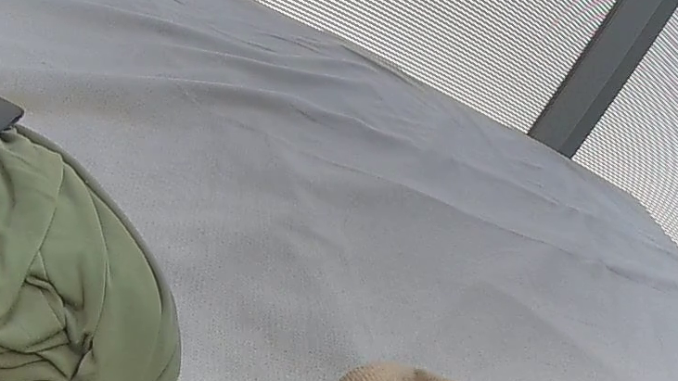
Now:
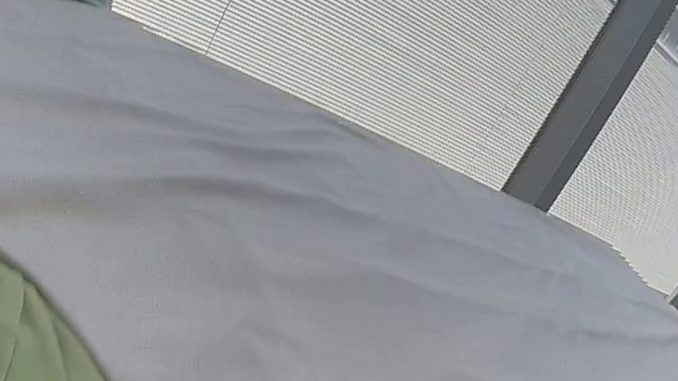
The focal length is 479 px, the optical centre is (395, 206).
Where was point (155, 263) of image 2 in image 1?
[190, 162]
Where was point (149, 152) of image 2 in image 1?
[182, 67]
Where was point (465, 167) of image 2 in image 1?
[488, 111]
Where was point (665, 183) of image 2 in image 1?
out of view
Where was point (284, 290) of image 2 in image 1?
[317, 197]
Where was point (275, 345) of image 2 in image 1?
[309, 243]
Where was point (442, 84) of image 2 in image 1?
[467, 30]
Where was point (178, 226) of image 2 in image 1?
[212, 132]
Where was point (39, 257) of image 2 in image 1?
[75, 148]
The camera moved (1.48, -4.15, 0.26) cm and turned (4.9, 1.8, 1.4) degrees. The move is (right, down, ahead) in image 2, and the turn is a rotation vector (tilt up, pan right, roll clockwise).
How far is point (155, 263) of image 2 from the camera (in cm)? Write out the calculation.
In image 1: (190, 162)
Lens distortion: too large to triangulate
Estimated depth ≈ 32.3 cm
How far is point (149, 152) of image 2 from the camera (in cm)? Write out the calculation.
In image 1: (182, 67)
Lens distortion: too large to triangulate
Estimated depth ≈ 44.3 cm
